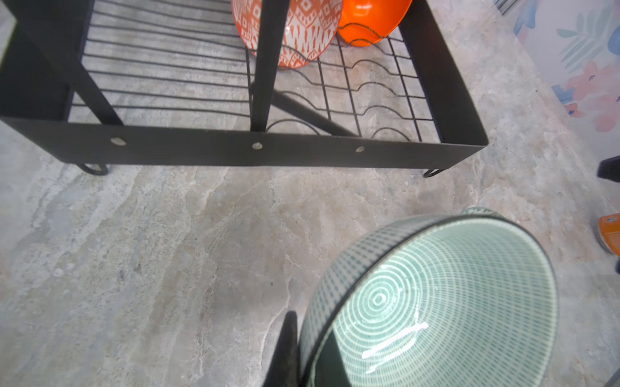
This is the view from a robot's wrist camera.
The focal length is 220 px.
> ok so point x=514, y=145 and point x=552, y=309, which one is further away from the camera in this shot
Point x=514, y=145
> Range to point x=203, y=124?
Approximately 0.234 meters
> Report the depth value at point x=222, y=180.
Approximately 0.221 meters
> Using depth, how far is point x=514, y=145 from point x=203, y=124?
Approximately 0.501 meters
